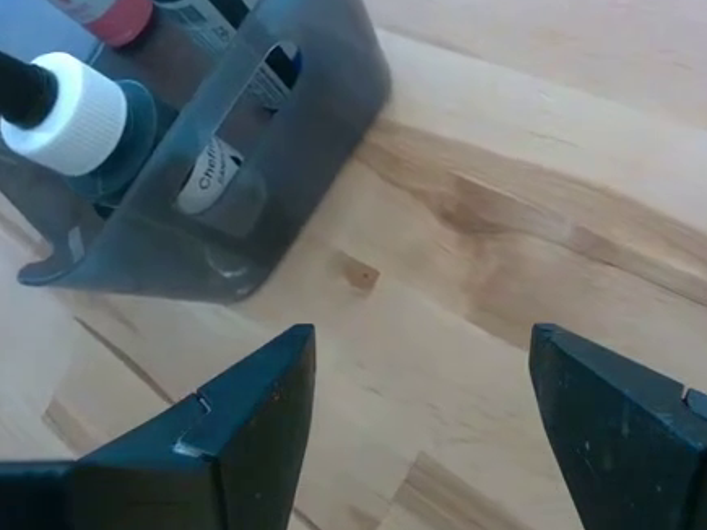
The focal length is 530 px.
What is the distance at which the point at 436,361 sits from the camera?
0.576 feet

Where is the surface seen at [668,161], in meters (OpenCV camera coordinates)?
(0.099, -0.033, 0.159)

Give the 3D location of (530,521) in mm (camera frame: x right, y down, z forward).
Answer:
(52, 75, 152)

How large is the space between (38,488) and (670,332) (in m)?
0.16

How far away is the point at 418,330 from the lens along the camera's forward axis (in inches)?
7.12

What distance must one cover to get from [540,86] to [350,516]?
0.16 metres

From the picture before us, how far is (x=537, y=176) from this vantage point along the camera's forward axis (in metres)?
0.18

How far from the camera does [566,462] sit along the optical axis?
0.297ft

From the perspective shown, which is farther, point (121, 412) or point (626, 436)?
point (121, 412)

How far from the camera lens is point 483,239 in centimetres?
17.9

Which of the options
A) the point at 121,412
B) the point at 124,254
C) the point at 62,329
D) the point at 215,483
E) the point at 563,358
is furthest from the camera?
the point at 62,329

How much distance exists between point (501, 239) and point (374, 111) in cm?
7.3

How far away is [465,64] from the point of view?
19.9 centimetres

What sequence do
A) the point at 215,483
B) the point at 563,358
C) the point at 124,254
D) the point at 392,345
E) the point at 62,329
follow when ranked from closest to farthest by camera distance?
the point at 215,483
the point at 563,358
the point at 124,254
the point at 392,345
the point at 62,329

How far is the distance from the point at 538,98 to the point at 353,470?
0.14 metres

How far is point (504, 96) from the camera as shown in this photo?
0.19m

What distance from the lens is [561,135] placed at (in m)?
0.18

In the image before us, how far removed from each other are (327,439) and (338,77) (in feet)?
0.41

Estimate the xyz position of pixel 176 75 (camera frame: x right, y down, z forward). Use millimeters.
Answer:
(-85, -92, 261)

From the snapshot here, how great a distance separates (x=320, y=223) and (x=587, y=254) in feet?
0.32

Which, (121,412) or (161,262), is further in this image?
(121,412)

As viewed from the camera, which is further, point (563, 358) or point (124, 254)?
point (124, 254)

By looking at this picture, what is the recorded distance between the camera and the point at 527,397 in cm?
16.1
